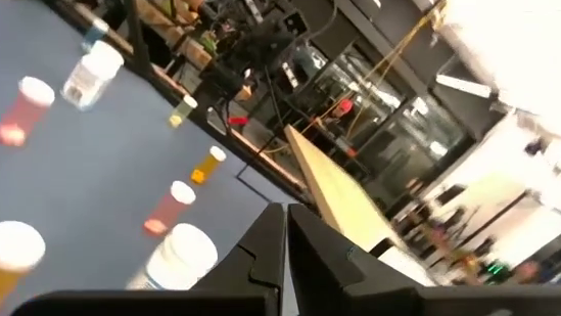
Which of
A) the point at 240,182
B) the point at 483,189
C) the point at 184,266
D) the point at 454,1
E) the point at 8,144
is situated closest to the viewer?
the point at 184,266

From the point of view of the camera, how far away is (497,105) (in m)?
4.178

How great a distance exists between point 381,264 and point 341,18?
14.156 feet

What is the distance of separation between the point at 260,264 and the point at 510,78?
461.4 cm

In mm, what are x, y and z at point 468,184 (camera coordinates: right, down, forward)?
(2192, 312, 4015)

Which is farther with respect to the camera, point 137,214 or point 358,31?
point 358,31

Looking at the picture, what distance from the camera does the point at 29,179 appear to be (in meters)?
0.283

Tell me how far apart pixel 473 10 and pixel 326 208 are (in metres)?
4.027

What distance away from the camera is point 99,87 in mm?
440

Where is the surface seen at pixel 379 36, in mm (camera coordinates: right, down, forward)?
(1149, -1417, 3986)

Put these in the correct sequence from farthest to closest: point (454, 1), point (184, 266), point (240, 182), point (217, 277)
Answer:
1. point (454, 1)
2. point (240, 182)
3. point (184, 266)
4. point (217, 277)

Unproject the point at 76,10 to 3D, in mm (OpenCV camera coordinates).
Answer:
(-436, -314, 686)

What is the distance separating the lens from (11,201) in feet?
0.830

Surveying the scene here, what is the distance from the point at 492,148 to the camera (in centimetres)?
417.2

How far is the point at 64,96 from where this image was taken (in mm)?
428

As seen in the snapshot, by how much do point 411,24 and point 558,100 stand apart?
167.5 centimetres

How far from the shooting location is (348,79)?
4.148 metres

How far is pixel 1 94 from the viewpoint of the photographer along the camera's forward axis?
341 millimetres

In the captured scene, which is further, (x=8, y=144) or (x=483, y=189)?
(x=483, y=189)

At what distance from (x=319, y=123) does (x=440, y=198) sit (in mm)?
1674

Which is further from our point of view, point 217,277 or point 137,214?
point 137,214

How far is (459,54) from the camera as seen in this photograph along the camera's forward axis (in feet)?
13.158

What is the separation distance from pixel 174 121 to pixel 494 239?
164.16 inches
